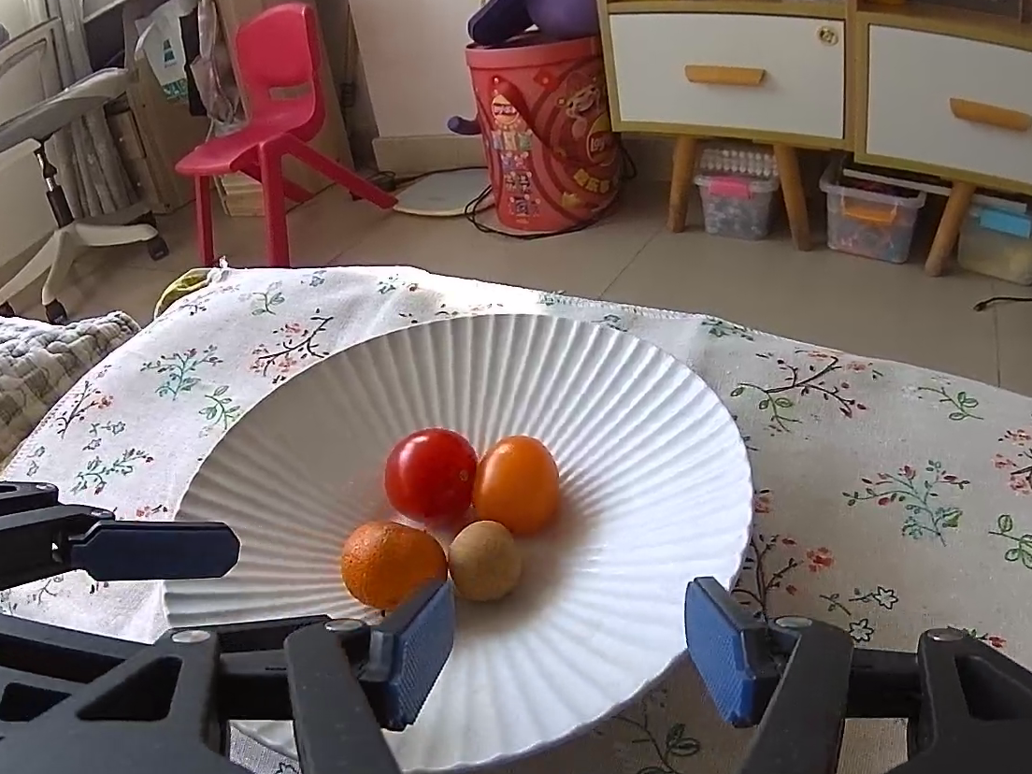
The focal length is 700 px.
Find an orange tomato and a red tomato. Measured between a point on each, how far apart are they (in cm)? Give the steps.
Orange tomato: pixel (519, 472), depth ≈ 24.7 cm
Red tomato: pixel (431, 467), depth ≈ 24.9 cm
Offset in the image plane ≈ 3.2 cm
Depth offset = 24.9 - 24.7 = 0.2 cm
Distance = √(offset in the image plane² + depth offset²) = √(3.2² + 0.2²) = 3.2 cm
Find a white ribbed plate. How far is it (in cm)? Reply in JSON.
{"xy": [654, 467], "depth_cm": 24.7}
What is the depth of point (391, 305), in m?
0.392
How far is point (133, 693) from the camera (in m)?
0.070
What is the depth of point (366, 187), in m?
1.309
